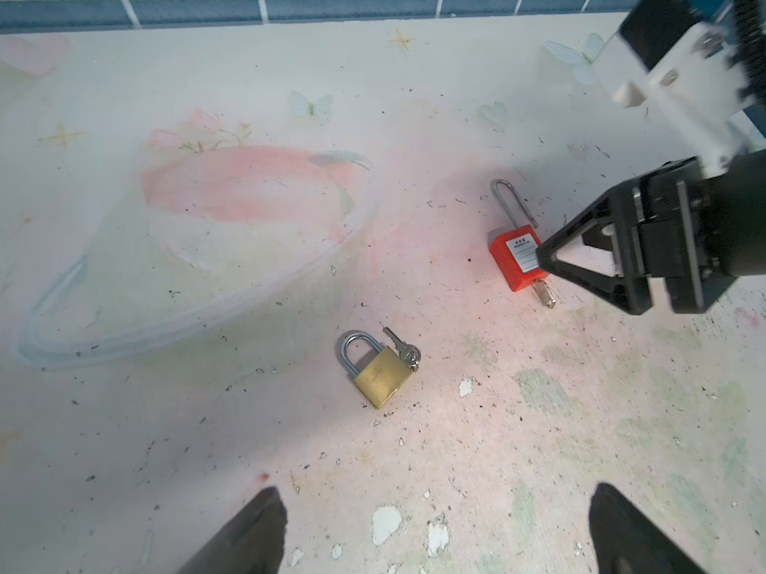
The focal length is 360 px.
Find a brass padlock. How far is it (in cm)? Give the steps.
Pixel: (385, 373)
Edge pixels: (343, 337), (396, 391)
Apparent size = sqrt((396 - 343)^2 + (391 - 337)^2) = 76 px
Physical size ≈ 5.5 cm
Depth = focal length * physical size / apparent size = 360 * 5.5 / 76 = 26.1 cm
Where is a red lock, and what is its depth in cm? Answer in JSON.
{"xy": [513, 247], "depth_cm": 30.9}
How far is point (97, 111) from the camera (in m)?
0.302
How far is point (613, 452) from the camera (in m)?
0.280
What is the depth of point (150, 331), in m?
0.246
